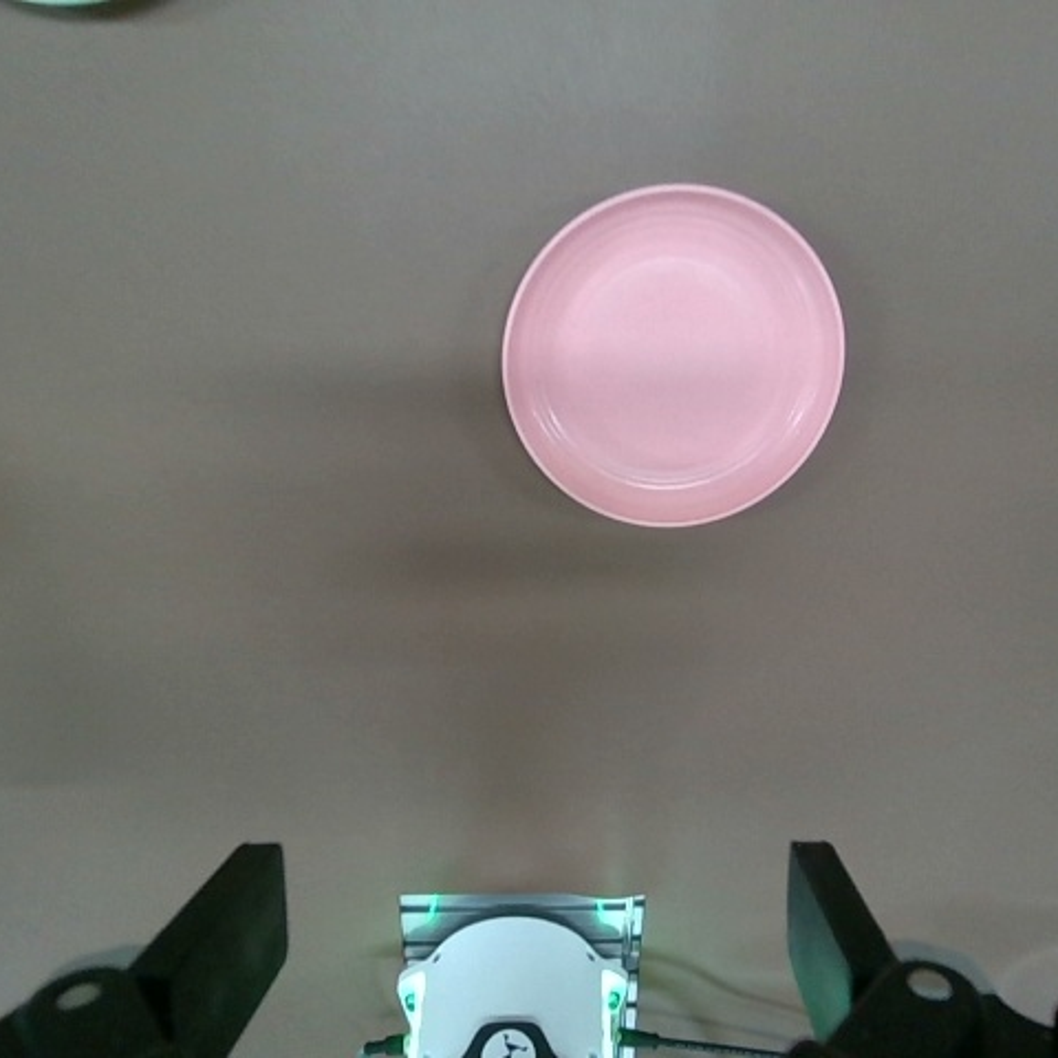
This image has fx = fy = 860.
the pink plate at (x=675, y=355) real width:
199 millimetres
the pink plate at (x=675, y=355) z-depth:
511 millimetres
